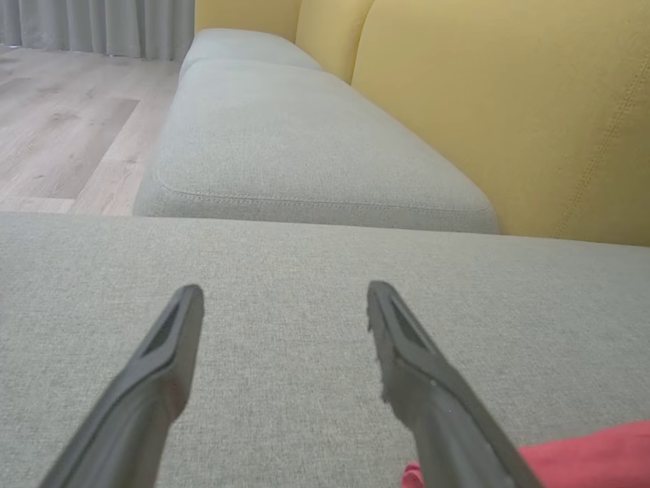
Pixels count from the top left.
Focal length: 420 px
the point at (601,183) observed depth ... 62.5 centimetres
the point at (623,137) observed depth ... 59.3 centimetres
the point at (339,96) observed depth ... 108.5 centimetres
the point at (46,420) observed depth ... 18.8 centimetres
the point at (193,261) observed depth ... 32.9 centimetres
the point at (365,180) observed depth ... 63.5 centimetres
